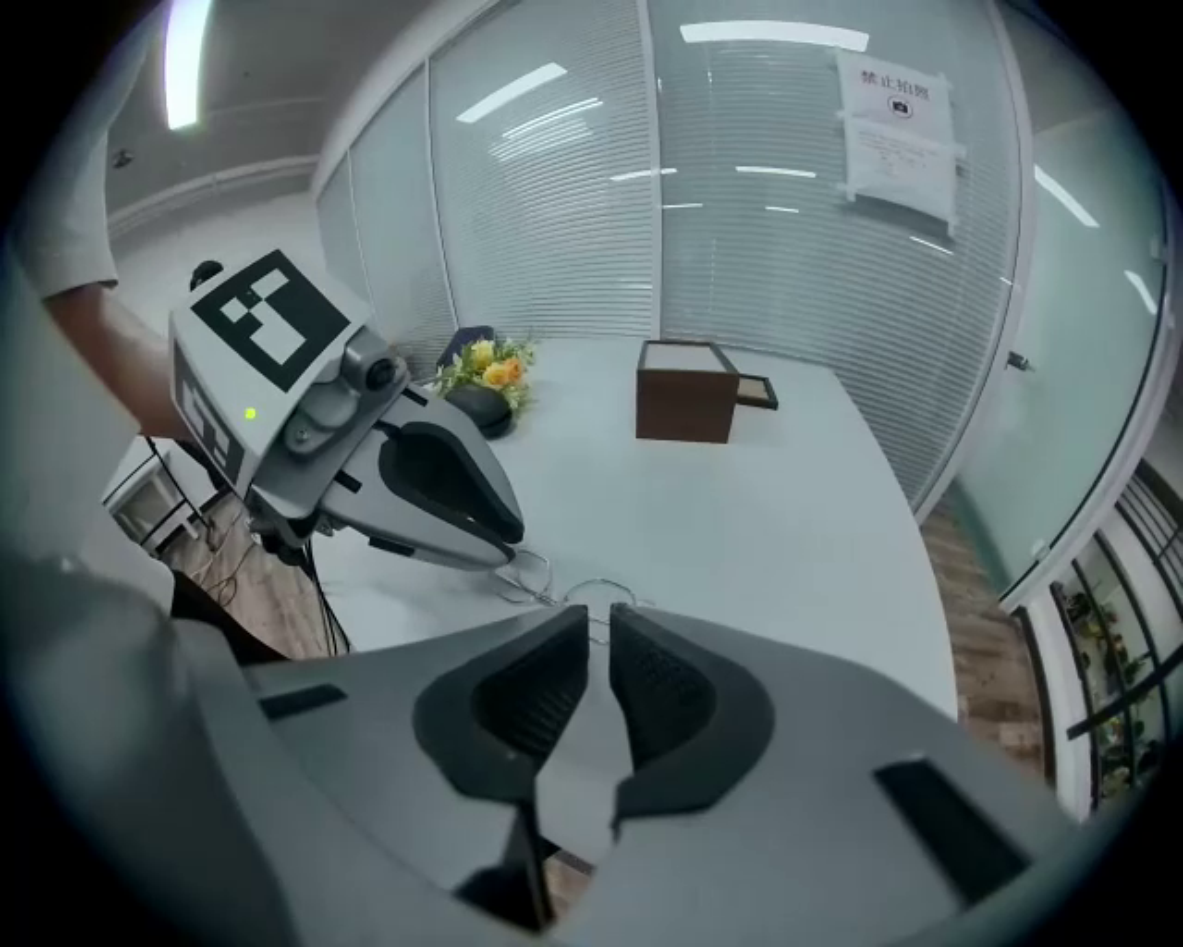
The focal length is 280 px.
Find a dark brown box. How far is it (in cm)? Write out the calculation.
Position in the image: (679, 402)
Endpoints: (636, 388), (736, 394)
Size in the image = √((736 − 636)² + (394 − 388)²) = 100 px
Actual size ≈ 12.4 cm
Distance = focal length × actual size ÷ size in the image = 280 × 12.4 ÷ 100 = 34.7 cm
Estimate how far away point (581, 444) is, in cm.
37.9
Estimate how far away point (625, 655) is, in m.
0.096
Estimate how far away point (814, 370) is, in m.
0.628
